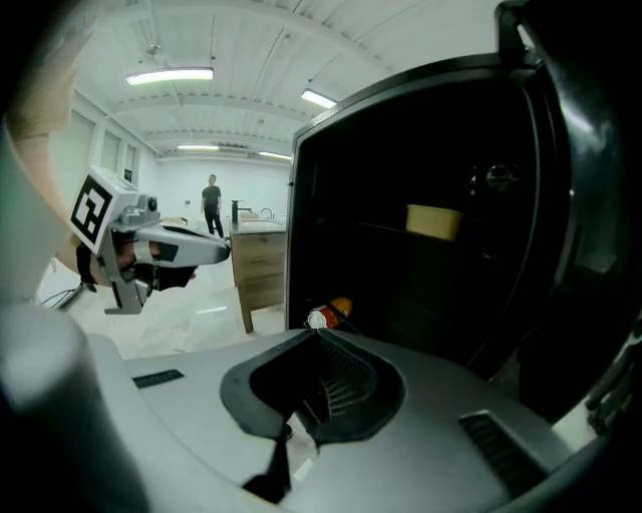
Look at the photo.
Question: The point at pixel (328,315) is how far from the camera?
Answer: 14.0 in

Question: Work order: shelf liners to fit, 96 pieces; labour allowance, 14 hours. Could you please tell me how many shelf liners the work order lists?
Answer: 96 pieces

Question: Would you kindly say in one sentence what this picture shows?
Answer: It is a wide-angle view from a gripper facing a dark, open compartment in a bright white room, with a person standing in the background.

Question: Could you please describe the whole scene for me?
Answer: A grey gripper with black finger pads is in front of an open, dark compartment that holds a yellow container and an orange-red item with a silvery end. To the left, someone's arm is beside another handheld device with a black-and-white square marker. Behind them is a bright white room with ceiling lights, a wooden unit with a tap nearby, and a person in dark clothes standing at the back.

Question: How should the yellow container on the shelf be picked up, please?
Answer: Please grip it gently by its sides and keep it level, in case there is something inside.

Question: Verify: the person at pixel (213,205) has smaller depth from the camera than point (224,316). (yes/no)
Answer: no

